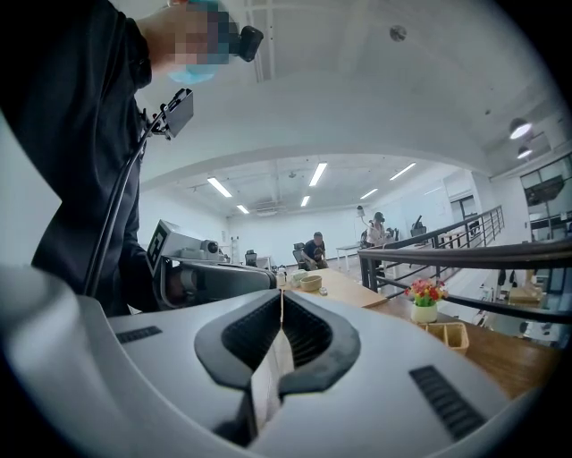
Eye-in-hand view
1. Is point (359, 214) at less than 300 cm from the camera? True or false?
True
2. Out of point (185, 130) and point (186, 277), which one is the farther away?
point (185, 130)
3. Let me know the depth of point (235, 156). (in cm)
132
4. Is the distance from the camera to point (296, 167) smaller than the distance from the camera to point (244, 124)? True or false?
False
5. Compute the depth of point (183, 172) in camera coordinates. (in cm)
133
